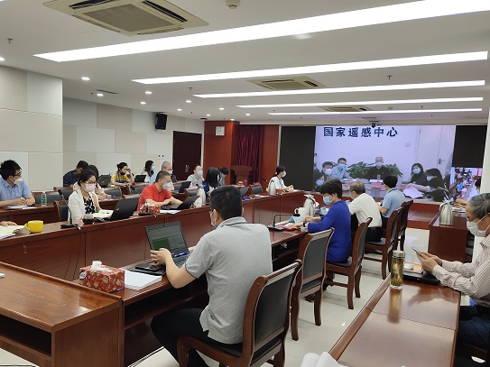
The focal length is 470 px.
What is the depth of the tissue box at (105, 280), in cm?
237.7
